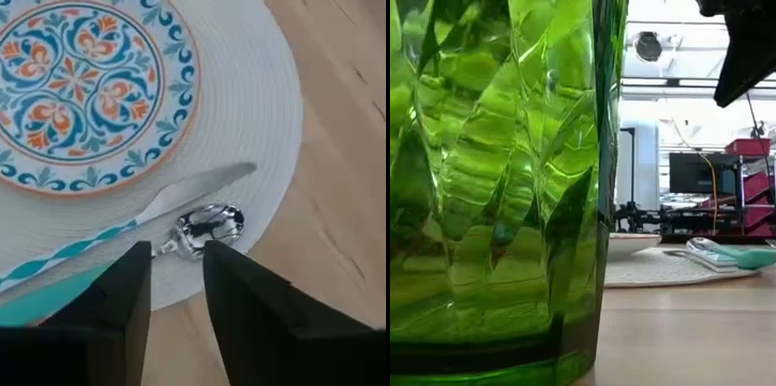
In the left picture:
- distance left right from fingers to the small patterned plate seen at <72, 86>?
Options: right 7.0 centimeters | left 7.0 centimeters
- left 7.0 centimeters
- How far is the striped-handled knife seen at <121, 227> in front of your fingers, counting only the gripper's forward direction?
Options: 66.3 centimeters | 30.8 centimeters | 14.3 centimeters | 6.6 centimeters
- 14.3 centimeters
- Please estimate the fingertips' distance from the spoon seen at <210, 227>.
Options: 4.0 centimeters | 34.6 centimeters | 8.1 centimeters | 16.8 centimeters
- 16.8 centimeters
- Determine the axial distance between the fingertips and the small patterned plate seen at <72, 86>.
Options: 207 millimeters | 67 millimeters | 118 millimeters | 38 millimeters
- 207 millimeters
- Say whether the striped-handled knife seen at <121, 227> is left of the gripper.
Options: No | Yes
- Yes
